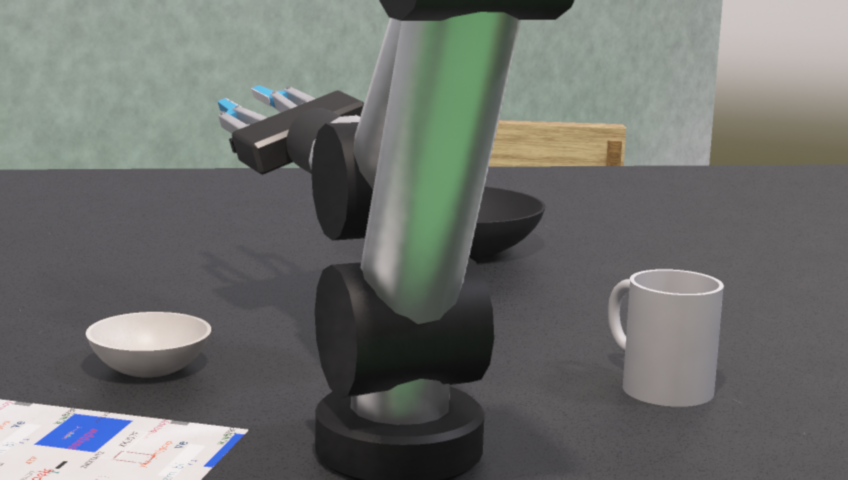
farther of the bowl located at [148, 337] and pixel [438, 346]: the bowl located at [148, 337]
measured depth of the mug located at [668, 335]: 1.032 m
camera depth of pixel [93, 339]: 1.062 m
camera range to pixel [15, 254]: 1.420 m
